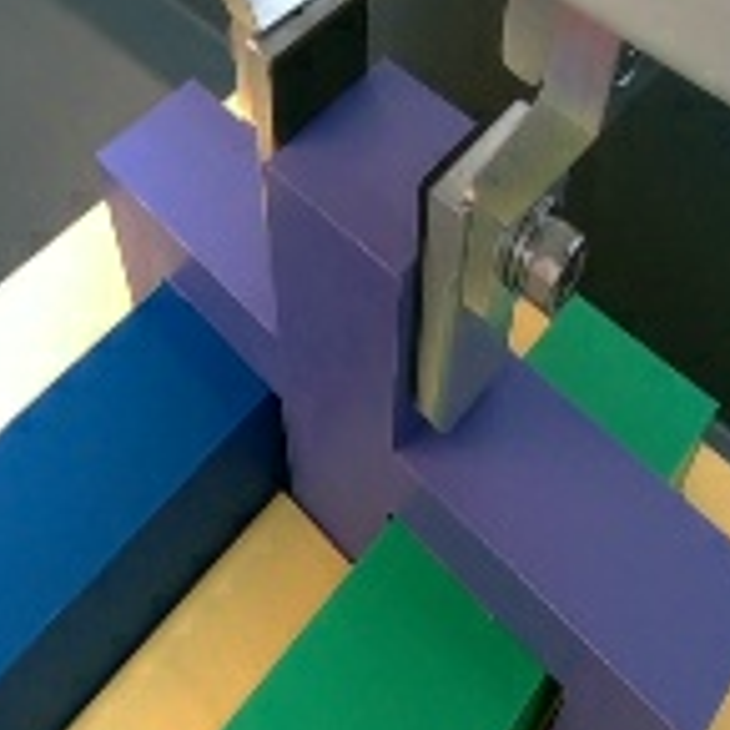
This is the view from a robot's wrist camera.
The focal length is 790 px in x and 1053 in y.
1. Less than 10 in between the lens and the spot at x=269, y=42?
Yes
2. Less than 12 in between the lens and the spot at x=450, y=390?
Yes
3. Less than 20 in between the lens and the spot at x=254, y=415?
Yes
